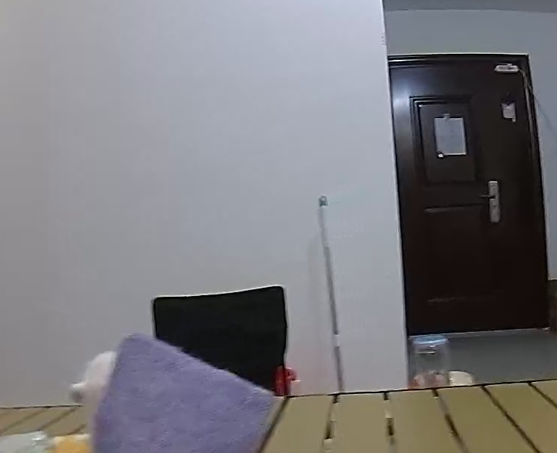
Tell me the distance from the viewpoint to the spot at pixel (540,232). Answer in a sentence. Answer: Seen from the camera, the spot at pixel (540,232) lies at a depth of 153.2 inches.
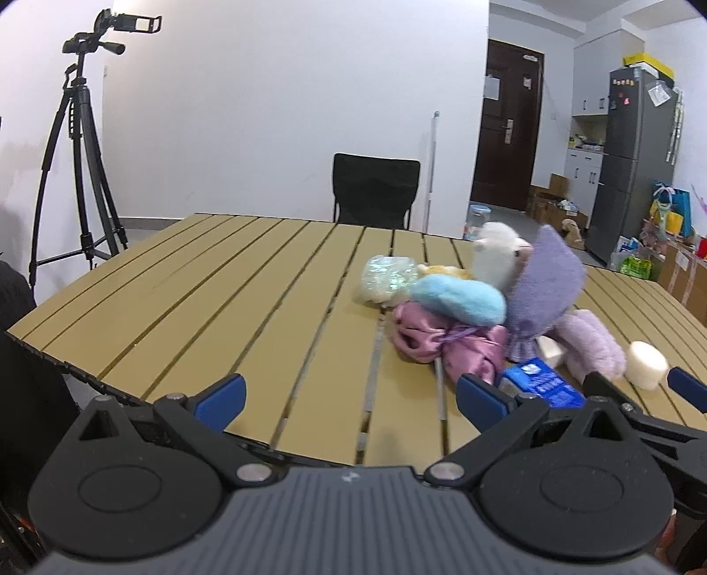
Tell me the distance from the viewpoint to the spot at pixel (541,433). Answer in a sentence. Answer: Seen from the camera, the spot at pixel (541,433) lies at a depth of 3.2 inches.
